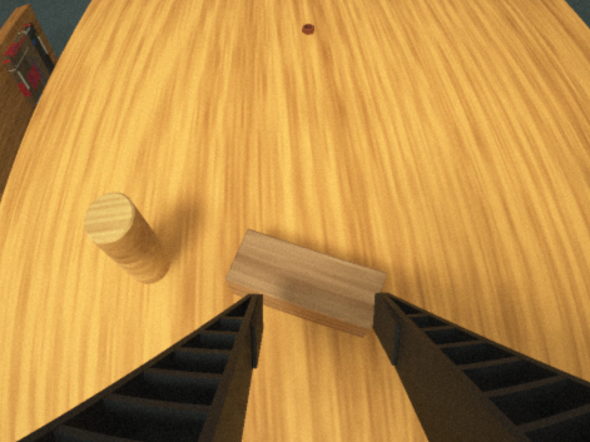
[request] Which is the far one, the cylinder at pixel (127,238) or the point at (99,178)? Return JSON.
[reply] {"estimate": "point at (99,178)"}
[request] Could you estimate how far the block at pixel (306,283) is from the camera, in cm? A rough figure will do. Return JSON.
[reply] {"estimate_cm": 17}
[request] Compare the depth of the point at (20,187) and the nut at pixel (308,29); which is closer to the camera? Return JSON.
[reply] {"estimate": "point at (20,187)"}
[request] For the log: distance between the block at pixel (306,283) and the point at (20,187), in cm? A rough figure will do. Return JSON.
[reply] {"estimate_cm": 22}
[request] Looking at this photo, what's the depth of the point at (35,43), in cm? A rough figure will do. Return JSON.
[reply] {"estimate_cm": 113}
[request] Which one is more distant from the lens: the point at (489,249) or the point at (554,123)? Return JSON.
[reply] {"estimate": "point at (554,123)"}
